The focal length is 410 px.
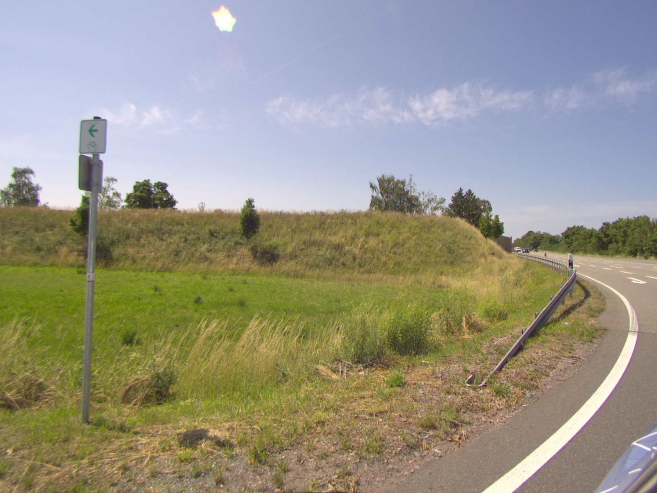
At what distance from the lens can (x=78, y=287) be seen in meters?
23.5

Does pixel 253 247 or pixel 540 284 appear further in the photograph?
pixel 253 247

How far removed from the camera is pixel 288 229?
4387 cm

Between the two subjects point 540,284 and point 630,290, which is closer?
point 630,290

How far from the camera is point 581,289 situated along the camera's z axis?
14.4 m

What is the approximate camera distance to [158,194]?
60.6 m

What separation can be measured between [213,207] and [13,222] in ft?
68.6

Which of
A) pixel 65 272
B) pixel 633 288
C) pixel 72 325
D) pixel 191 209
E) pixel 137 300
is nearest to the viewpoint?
pixel 72 325

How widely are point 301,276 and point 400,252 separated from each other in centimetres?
1129

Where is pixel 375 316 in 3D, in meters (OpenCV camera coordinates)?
(2.02, 2.90, 17.64)

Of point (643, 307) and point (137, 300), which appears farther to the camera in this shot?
point (137, 300)

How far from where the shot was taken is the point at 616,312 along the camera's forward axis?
9.32 meters

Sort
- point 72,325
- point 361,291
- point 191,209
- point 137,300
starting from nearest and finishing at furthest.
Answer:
point 72,325 → point 137,300 → point 361,291 → point 191,209

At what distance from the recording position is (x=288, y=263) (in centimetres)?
3880

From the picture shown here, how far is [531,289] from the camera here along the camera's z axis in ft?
54.2

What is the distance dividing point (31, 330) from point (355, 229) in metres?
34.5

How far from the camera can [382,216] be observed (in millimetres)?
47806

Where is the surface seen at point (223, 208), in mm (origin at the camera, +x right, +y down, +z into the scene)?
(-12106, -4163, 46753)

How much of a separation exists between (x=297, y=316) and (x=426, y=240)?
3062cm

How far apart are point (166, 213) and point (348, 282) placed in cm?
2299

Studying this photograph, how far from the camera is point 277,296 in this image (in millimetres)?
23536

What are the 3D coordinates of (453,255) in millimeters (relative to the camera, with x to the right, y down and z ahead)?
(13426, 939, 44264)

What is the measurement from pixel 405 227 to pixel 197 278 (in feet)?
79.2
